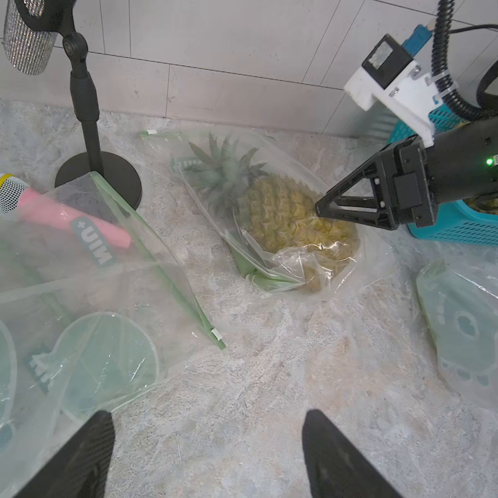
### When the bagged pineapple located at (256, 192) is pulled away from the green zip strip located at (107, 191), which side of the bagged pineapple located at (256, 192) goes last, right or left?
left

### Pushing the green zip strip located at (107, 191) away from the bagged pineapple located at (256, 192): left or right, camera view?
left

